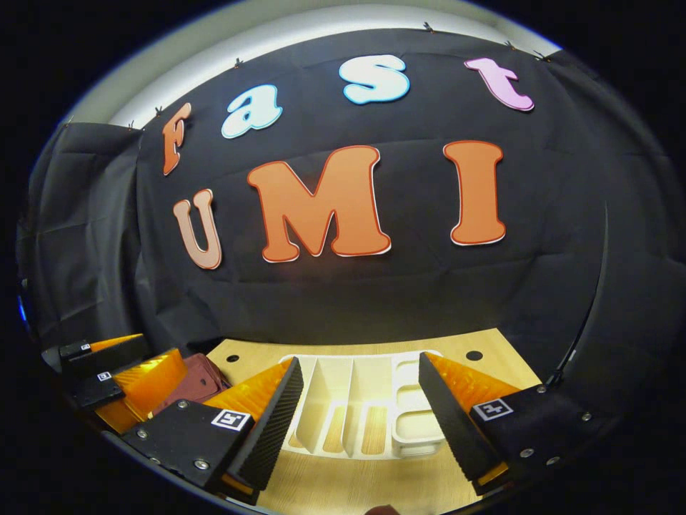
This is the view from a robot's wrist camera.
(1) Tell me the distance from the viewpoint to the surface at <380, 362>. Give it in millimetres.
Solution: 420
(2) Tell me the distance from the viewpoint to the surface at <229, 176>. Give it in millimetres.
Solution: 591
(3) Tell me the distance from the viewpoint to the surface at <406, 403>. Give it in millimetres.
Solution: 301
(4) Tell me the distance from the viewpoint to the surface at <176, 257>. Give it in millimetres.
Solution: 749
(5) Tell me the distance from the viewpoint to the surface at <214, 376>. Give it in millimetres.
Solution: 463
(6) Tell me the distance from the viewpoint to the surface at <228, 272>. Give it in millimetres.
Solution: 691
